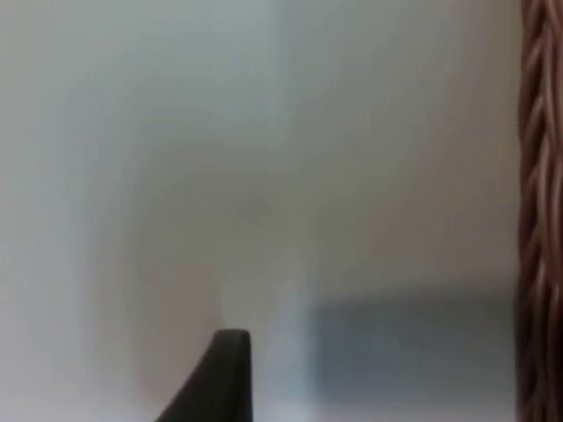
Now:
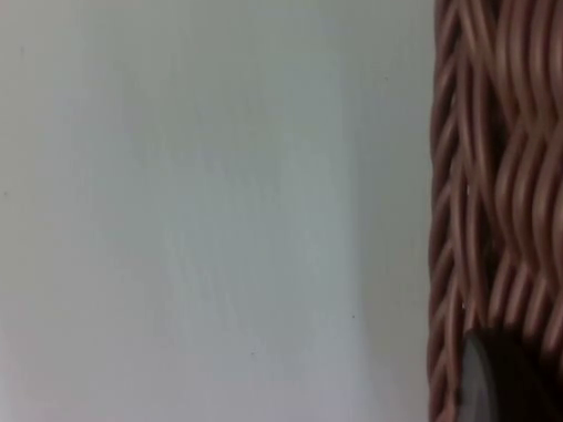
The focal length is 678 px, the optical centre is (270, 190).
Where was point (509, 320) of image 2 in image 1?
moved
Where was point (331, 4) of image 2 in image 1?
out of view
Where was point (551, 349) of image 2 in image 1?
moved
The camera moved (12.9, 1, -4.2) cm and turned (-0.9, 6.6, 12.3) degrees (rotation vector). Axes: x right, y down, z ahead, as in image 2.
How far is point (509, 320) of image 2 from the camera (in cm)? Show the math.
Same point in image 1: it moved, so can't triangulate
Estimated depth ≈ 13.4 cm
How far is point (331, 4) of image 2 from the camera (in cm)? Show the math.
Same point in image 1: out of view, so can't triangulate
Estimated depth ≈ 22.0 cm
